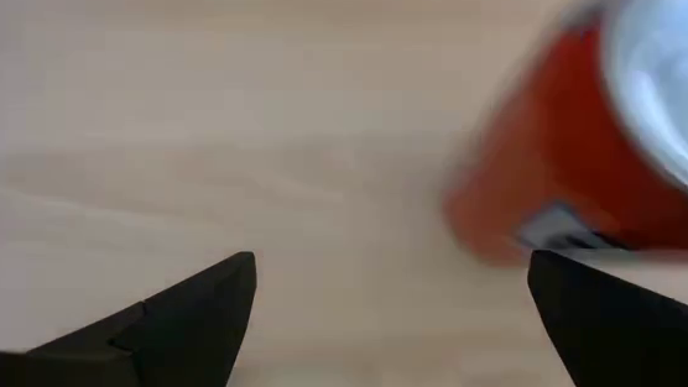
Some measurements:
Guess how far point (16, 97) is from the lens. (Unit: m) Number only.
0.226
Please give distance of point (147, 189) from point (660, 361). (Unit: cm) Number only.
21.4
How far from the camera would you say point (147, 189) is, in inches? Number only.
8.2
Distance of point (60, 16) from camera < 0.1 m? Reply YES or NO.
NO.
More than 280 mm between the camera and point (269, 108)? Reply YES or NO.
NO.
